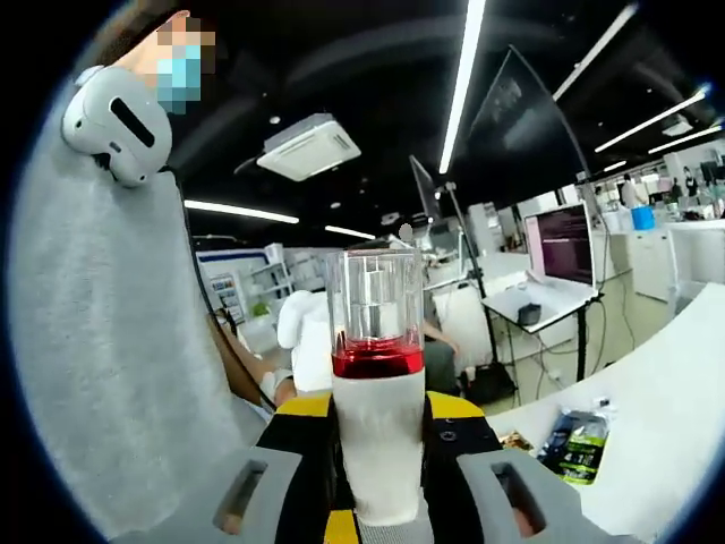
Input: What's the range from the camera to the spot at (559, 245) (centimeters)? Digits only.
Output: 55.7
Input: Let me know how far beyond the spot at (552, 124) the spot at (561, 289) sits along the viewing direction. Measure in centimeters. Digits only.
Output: 23.5
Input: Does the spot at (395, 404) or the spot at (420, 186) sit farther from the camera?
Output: spot at (420, 186)
